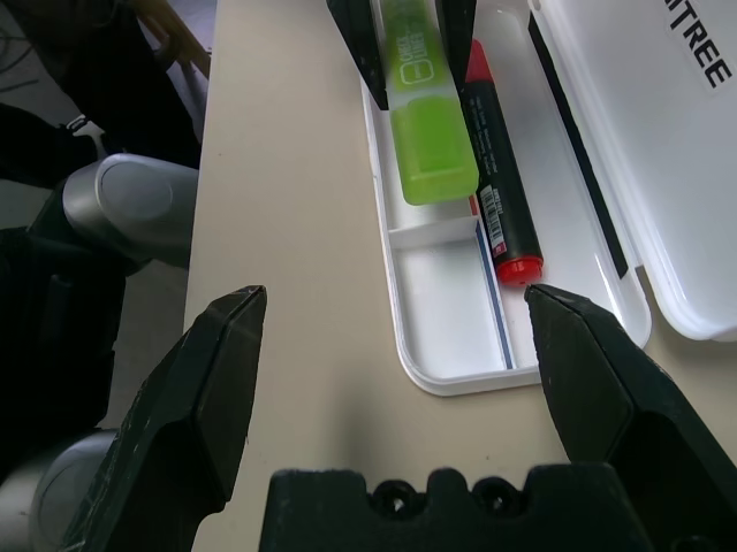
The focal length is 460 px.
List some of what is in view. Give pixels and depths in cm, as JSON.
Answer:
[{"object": "low divider", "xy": [431, 235], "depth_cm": 18.1}]

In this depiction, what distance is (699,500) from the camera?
2.66 inches

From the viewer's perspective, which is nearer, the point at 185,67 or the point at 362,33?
the point at 362,33

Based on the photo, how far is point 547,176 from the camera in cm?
18.7

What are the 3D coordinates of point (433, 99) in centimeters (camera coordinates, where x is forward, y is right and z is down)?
(15.8, 2.5, -6.2)

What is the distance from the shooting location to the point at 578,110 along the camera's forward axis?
0.19 metres

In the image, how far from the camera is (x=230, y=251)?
7.98 inches

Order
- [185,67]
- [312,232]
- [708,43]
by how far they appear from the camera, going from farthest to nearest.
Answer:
[185,67], [312,232], [708,43]

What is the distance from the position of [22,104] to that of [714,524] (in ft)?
6.04

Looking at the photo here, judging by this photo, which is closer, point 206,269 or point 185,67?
point 206,269

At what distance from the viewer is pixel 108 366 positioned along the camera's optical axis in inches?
14.29

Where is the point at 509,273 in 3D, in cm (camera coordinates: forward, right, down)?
(16.5, 5.4, -0.1)

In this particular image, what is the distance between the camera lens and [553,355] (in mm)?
105

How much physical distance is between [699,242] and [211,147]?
0.21 m

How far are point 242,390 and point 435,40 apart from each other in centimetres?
14.3

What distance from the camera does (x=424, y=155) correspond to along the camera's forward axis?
153 mm

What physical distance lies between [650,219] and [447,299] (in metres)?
0.08

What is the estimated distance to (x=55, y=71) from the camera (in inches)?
24.86
